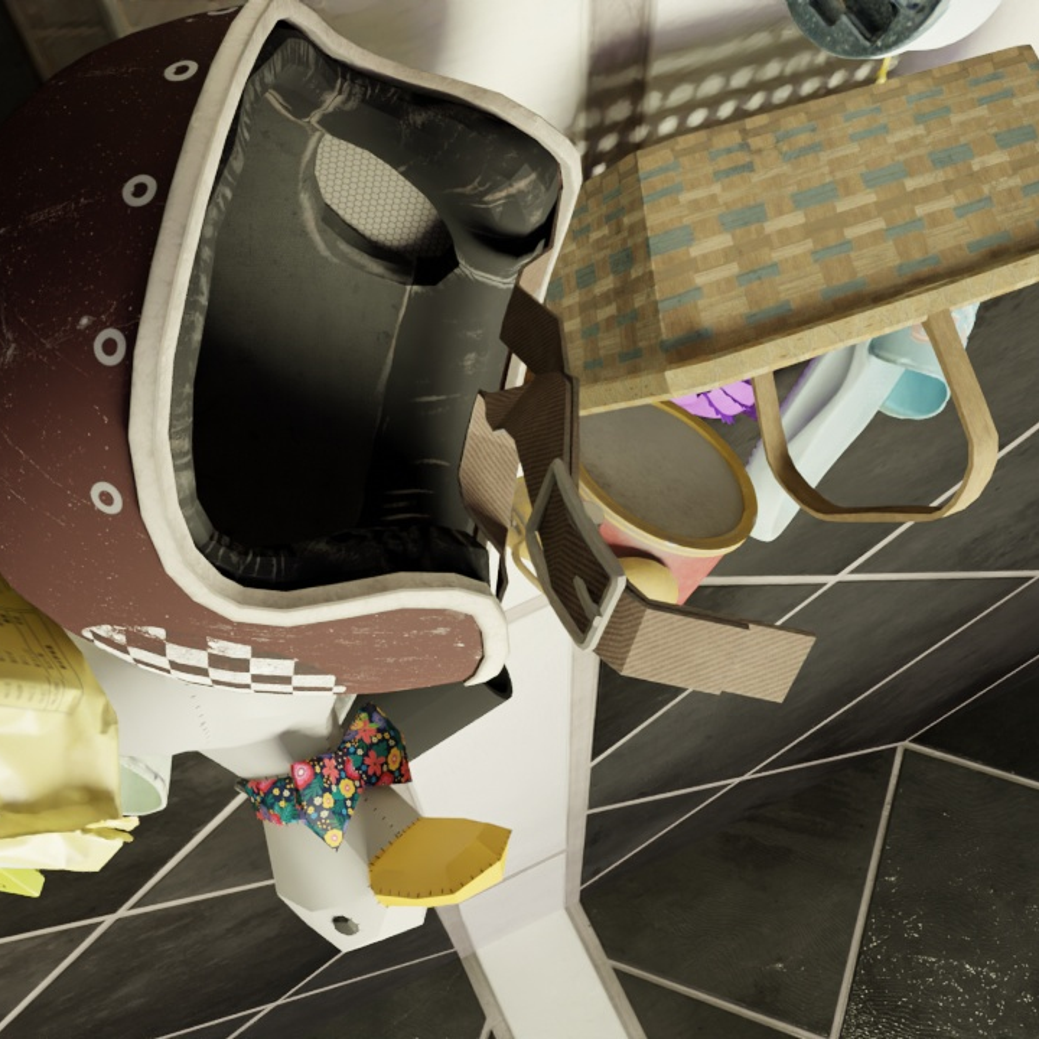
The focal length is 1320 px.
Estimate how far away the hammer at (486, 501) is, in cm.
71.6
